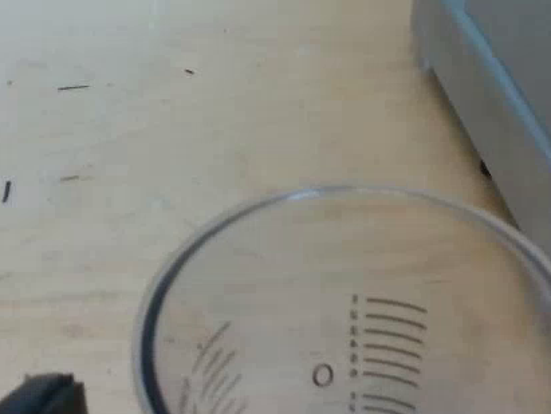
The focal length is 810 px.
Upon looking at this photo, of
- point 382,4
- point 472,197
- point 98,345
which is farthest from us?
point 382,4

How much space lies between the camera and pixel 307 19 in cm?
39.1

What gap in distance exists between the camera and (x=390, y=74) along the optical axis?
35.1 cm

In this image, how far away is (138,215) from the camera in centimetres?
28.6

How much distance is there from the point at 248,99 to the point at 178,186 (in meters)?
0.062

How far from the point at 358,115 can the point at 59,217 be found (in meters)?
0.123

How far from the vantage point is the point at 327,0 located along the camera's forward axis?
40.5 cm

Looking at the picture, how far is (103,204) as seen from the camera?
0.292m

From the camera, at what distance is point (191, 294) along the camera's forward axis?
109mm

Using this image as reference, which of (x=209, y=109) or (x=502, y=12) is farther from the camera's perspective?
(x=209, y=109)

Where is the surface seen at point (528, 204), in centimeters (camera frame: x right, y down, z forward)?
(7.5, -0.1, 23.8)

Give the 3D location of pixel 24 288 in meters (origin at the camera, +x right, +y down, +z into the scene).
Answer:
(-0.079, 0.026, 0.260)

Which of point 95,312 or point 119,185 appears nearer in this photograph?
point 95,312

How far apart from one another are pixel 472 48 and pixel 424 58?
65 mm

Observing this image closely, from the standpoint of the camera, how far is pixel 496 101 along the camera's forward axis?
0.843 feet

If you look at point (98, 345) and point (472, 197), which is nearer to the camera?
point (98, 345)

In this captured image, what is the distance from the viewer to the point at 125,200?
292 mm

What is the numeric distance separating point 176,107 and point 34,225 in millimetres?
83

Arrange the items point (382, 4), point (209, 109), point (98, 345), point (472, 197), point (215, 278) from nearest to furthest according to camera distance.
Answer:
point (215, 278), point (98, 345), point (472, 197), point (209, 109), point (382, 4)

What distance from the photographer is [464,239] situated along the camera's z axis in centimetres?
11.4

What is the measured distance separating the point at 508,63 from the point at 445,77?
2.08 inches

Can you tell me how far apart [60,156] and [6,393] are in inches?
4.38

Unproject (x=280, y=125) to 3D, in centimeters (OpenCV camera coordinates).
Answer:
(0.2, -3.3, 32.6)
